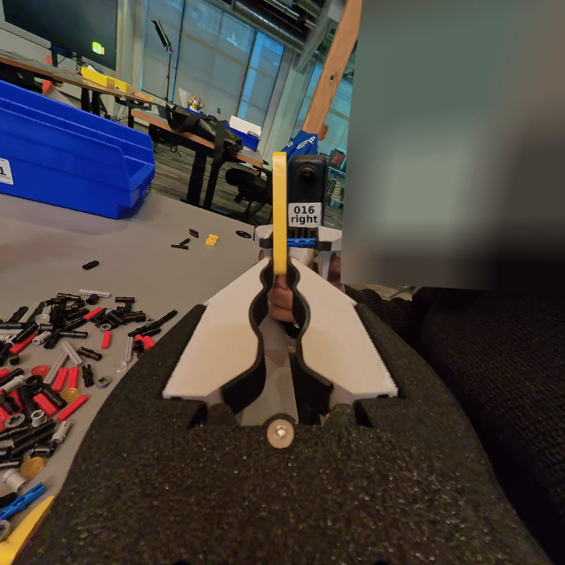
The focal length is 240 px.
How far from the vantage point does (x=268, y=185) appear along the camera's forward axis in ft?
6.595

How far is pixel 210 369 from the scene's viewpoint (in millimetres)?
70

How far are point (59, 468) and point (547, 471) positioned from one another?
0.257 metres

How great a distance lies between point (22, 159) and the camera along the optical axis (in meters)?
0.285

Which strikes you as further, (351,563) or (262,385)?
(262,385)

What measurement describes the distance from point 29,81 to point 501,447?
326.4 centimetres

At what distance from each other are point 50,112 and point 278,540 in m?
0.639

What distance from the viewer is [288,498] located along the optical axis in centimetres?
4.3

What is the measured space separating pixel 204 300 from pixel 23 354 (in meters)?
0.146

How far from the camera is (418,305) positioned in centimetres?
32.9

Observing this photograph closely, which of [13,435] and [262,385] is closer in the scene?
[262,385]

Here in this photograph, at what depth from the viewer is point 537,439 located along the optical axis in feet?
0.439

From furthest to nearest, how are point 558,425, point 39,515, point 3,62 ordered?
point 3,62
point 558,425
point 39,515

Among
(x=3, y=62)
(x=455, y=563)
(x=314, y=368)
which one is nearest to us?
(x=455, y=563)

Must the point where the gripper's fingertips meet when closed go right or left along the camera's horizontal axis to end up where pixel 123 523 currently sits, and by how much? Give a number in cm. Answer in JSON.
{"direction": "left", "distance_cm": 2.7}

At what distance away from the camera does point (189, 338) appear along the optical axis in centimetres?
8.0

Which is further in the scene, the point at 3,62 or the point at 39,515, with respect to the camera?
the point at 3,62

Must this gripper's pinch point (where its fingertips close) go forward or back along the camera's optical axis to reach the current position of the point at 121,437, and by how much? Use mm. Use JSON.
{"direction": "back", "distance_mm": 98}

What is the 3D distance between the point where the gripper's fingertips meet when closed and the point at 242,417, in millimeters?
123

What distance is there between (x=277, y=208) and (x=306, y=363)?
94 mm

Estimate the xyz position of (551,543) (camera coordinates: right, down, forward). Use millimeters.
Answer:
(148, 143, 131)

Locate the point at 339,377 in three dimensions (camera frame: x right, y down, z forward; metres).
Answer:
(0.016, 0.027, 0.068)

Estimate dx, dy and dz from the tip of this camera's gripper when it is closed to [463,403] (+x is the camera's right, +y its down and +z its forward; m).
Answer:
(0.139, 0.107, 0.029)

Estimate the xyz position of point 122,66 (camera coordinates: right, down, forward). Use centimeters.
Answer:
(-337.5, -455.2, 499.2)

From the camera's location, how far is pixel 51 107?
0.405 m

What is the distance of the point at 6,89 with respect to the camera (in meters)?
0.381

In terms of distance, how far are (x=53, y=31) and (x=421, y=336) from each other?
21.898 feet
